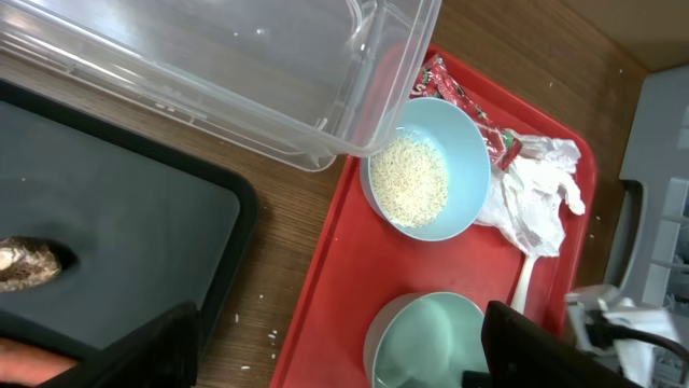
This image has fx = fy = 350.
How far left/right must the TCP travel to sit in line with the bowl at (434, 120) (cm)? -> I'd say 8.0 cm to the right.
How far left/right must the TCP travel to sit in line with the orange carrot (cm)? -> I'd say 19.7 cm to the left.
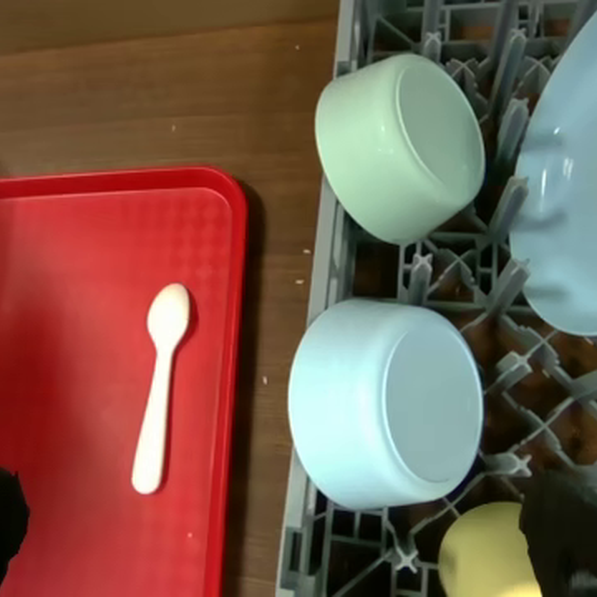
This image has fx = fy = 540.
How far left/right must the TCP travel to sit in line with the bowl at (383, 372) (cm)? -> I'd say 5.3 cm to the right.
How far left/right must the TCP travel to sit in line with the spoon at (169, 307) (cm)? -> I'd say 7.9 cm to the left.
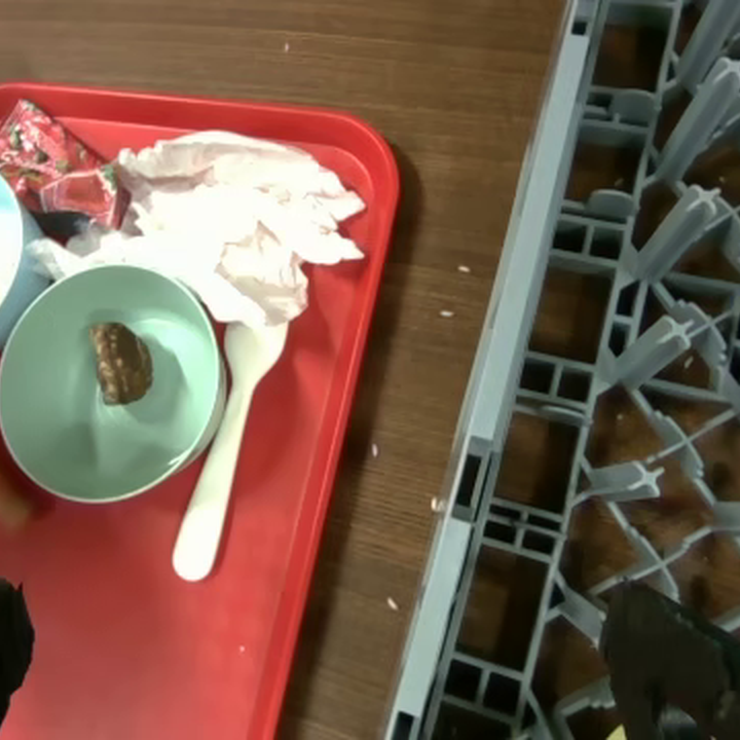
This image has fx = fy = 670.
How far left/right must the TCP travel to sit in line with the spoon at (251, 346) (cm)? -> I'd say 3.3 cm to the left.
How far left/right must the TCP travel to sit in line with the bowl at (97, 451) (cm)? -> I'd say 11.6 cm to the left.
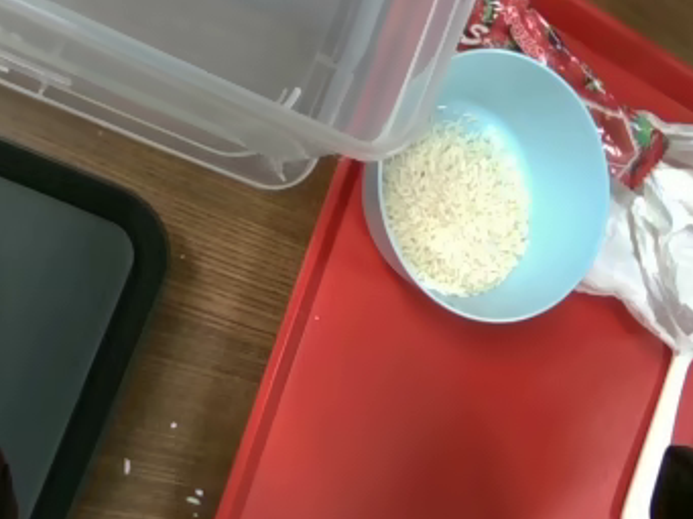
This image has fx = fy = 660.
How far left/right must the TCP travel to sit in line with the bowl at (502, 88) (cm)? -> I'd say 7.7 cm to the right.
